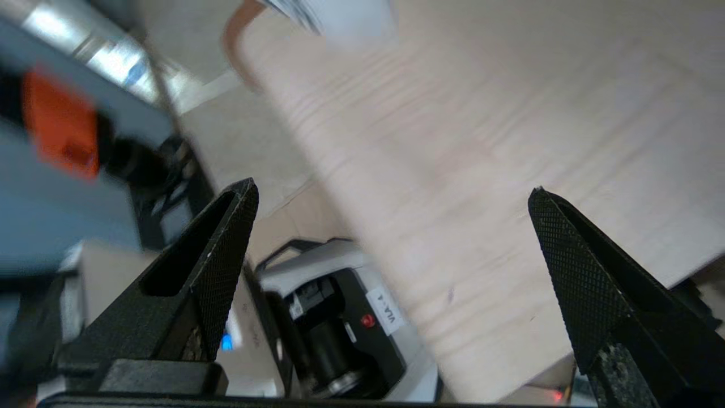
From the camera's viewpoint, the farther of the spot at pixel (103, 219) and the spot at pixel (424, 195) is the spot at pixel (103, 219).
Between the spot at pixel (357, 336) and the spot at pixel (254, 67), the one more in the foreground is the spot at pixel (254, 67).
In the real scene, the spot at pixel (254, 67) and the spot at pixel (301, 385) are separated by 43.1 cm, point to point.
